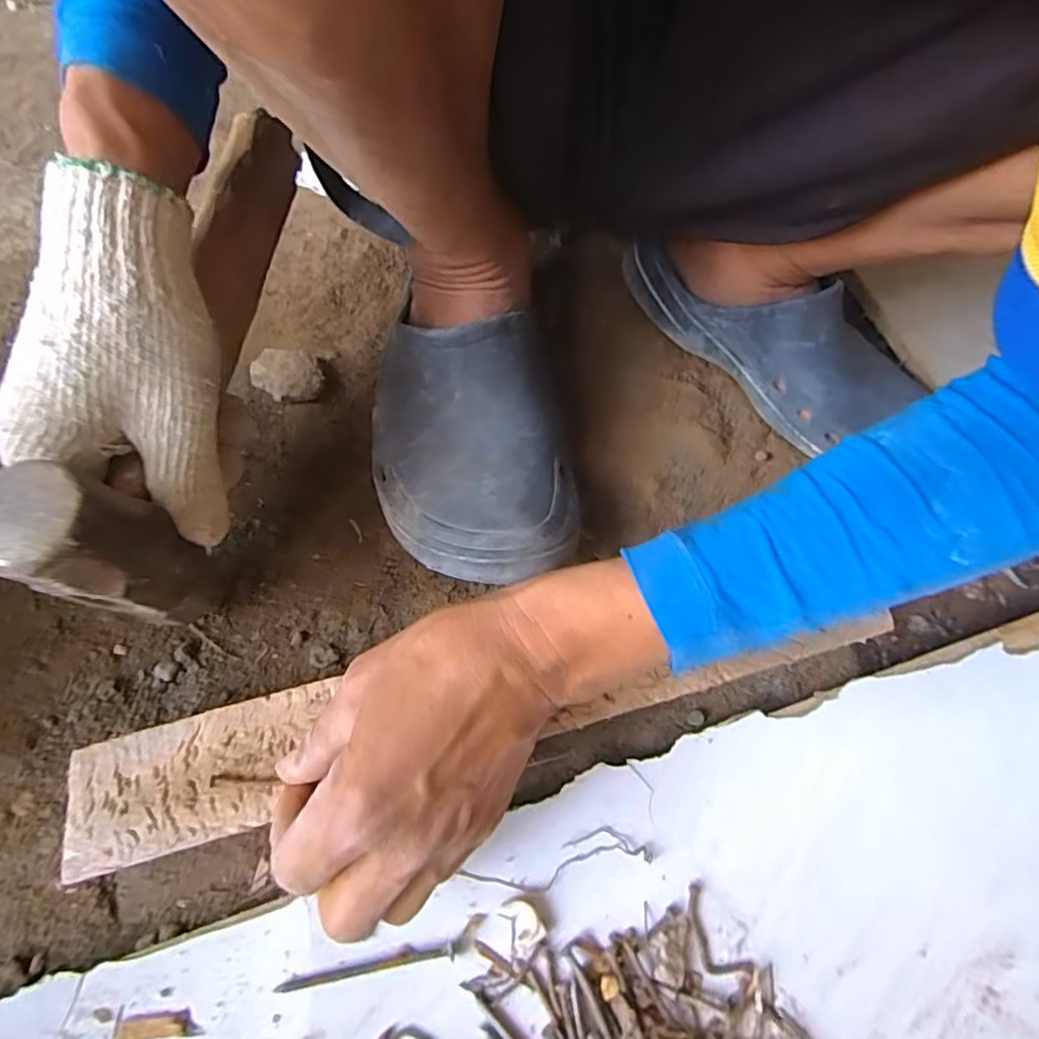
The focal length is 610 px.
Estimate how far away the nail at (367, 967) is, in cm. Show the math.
Opposite edges: (277, 985), (455, 945)
Real size ≈ 7.9 cm
Size in the image = √((455 − 277)² + (985 − 945)²) = 182 px
Depth = focal length × real size ÷ size in the image = 610 × 7.9 ÷ 182 = 26.5 cm
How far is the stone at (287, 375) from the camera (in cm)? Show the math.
Opposite edges: (249, 376), (325, 377)
Real size ≈ 5.0 cm
Size in the image = √((325 − 249)² + (377 − 376)²) = 76 px
Depth = focal length × real size ÷ size in the image = 610 × 5.0 ÷ 76 = 40.1 cm
